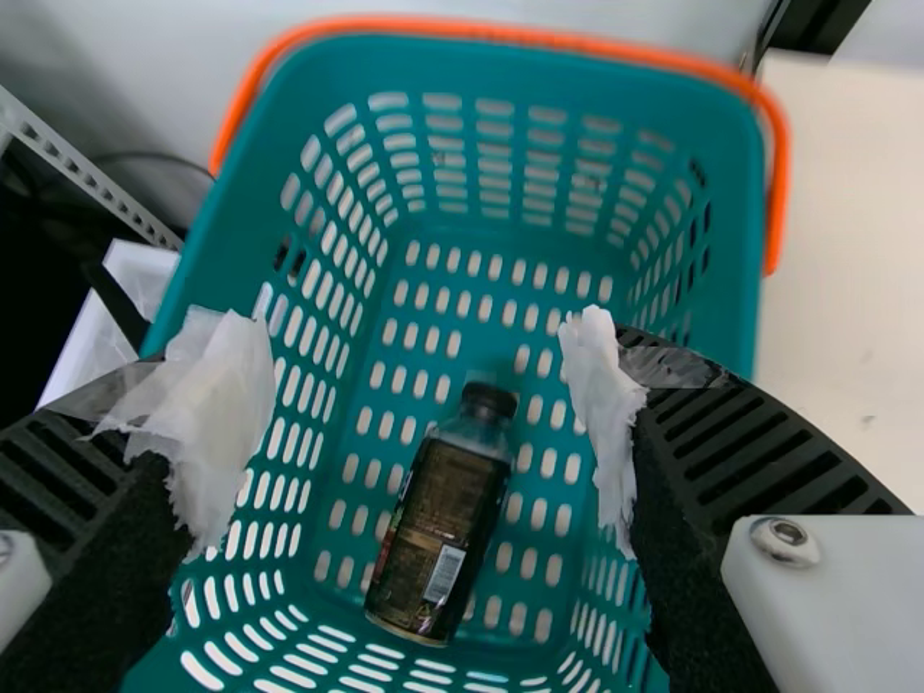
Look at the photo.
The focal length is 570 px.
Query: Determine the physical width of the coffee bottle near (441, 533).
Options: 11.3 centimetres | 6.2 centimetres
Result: 6.2 centimetres
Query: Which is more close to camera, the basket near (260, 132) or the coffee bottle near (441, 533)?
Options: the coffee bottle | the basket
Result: the basket
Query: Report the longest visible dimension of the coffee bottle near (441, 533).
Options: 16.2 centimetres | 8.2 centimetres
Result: 16.2 centimetres
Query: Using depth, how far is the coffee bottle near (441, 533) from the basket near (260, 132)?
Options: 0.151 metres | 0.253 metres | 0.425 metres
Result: 0.253 metres
